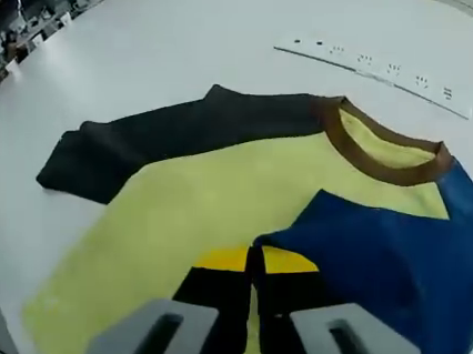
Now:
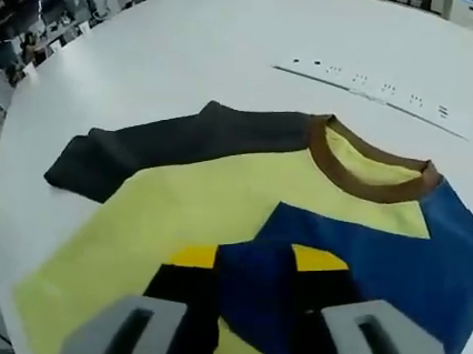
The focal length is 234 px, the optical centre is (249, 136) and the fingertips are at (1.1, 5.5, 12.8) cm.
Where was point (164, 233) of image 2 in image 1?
[182, 232]
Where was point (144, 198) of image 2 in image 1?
[153, 195]
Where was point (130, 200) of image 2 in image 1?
[138, 198]
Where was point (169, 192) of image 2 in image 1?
[180, 187]
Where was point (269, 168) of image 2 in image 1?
[286, 154]
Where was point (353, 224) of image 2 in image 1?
[380, 208]
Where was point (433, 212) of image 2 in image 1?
[450, 193]
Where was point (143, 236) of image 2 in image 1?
[159, 238]
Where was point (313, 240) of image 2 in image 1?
[349, 226]
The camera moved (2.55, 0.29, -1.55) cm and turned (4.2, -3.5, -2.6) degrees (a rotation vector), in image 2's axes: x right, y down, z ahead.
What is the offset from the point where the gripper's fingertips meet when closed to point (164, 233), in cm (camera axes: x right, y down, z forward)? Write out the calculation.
Same point in image 1: (182, 232)
Lens distortion: too large to triangulate
Depth ≈ 17.6 cm
Right of the camera ≈ -7.2 cm
Down from the camera ≈ 8.3 cm
From the fingertips = (right, down, depth) - fingertips = (-7.2, 8.3, 17.6) - (1.1, 5.5, 12.8) = (-8.3, 2.8, 4.8) cm
Between the fingers? no
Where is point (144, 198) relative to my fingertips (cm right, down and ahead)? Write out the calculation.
Same point in image 1: (153, 195)
Lens distortion: too large to triangulate
Depth ≈ 19.5 cm
Right of the camera ≈ -9.7 cm
Down from the camera ≈ 5.7 cm
From the fingertips = (right, down, depth) - fingertips = (-9.7, 5.7, 19.5) - (1.1, 5.5, 12.8) = (-10.8, 0.2, 6.7) cm
Between the fingers? no
